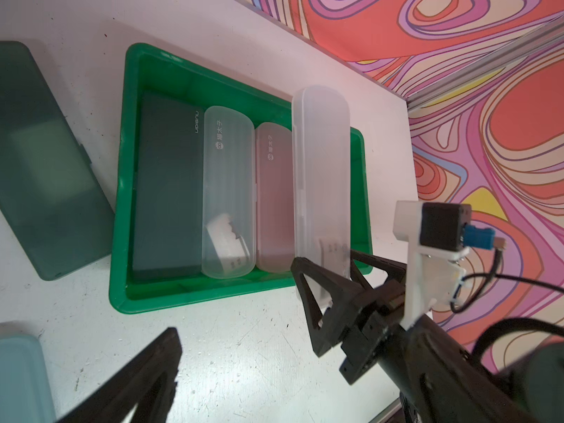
how far the pink case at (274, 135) from gripper fingers
(a) 32.1 centimeters (b) 20.7 centimeters

(a)

Which one, up or down in the camera frame, makes the tool point straight at the green storage box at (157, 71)?
(a) down (b) up

(b)

Tell me the sideways distance I'd have to cover to line up with the green storage box.
(a) left by 14.9 centimeters (b) right by 14.9 centimeters

(a)

